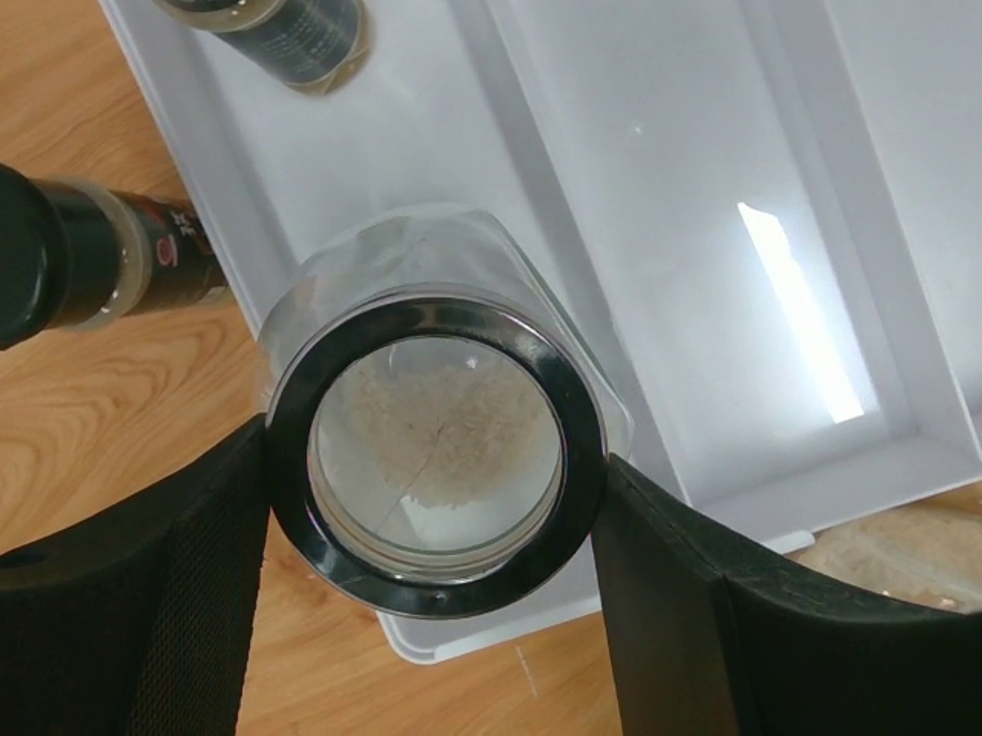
[request] Lateral shift needed to align the end effector with the white tray at (x=712, y=230)? Use millimeters. Roughly is fine. Answer in a sentence.
[reply] The arm's lateral step to align the jaws with the white tray at (x=712, y=230) is 84 millimetres right.
[request] Would the hand remain short of the small dark shaker at (x=22, y=253) following a 62 millimetres forward move along its axis?
[reply] No.
[request] What lateral offset do the fingertips have to make up to be aligned with the small dark shaker at (x=22, y=253)? Use millimeters. Roughly is fine. Answer in a sentence.
[reply] Measured sideways from the fingers, the position of the small dark shaker at (x=22, y=253) is 93 millimetres left.
[request] What's the approach distance from the fingertips to the white tray at (x=712, y=230)? Use millimeters. Roughly is fine. Answer in a sentence.
[reply] The gripper's remaining advance to be level with the white tray at (x=712, y=230) is 95 millimetres.
